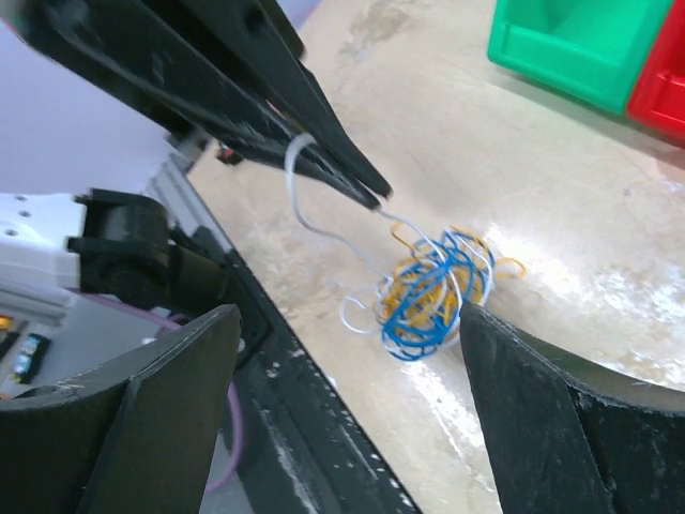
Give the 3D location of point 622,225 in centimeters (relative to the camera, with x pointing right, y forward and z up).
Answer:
(16.8, 25.9, 2.4)

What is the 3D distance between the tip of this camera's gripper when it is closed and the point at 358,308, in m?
0.200

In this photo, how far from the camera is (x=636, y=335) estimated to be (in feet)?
0.768

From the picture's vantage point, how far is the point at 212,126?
17.0 centimetres

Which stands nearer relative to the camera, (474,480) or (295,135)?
(295,135)

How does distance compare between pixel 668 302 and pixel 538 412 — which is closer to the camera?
pixel 538 412

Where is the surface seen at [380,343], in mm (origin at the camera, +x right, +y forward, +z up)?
(23, 325, -61)

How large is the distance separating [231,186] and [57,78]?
0.250 meters

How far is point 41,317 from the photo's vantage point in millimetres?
619

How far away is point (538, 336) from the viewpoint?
0.263 meters

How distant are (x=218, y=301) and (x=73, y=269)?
5.29 inches

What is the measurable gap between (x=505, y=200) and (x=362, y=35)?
0.979 ft

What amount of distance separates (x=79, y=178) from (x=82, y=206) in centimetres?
31.0

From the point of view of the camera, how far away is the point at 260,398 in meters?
0.366

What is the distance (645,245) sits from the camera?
0.812 feet

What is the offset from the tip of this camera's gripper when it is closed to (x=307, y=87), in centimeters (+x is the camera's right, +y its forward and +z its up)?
(-1.4, 0.4, 8.2)

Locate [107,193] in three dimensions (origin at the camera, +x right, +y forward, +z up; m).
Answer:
(-0.203, 0.348, 0.059)

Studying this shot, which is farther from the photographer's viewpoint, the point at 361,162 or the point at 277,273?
the point at 277,273

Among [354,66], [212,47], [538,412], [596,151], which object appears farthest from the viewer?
[354,66]

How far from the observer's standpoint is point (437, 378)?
0.290 m

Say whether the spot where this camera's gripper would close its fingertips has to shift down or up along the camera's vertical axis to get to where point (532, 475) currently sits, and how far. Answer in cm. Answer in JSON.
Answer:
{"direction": "down", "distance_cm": 2.8}

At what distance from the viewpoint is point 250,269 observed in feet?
1.455

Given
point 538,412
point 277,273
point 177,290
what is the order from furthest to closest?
point 277,273, point 177,290, point 538,412

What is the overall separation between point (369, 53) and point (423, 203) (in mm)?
221

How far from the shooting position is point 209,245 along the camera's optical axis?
49.2cm

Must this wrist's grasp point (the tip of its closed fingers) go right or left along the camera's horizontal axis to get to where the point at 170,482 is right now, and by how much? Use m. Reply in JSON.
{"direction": "left", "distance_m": 0.039}

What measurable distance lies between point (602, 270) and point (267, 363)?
0.897 ft
